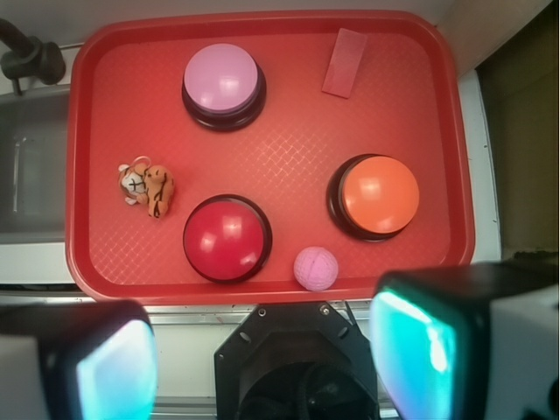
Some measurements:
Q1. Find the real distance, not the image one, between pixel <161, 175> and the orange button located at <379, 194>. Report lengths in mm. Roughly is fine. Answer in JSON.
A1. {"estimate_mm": 199}

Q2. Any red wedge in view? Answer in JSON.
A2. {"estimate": true}

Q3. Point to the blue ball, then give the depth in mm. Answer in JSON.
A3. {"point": null, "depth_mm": null}

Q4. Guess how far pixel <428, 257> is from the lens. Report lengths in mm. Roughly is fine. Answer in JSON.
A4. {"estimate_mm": 290}

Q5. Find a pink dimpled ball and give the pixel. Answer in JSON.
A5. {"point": [316, 267]}

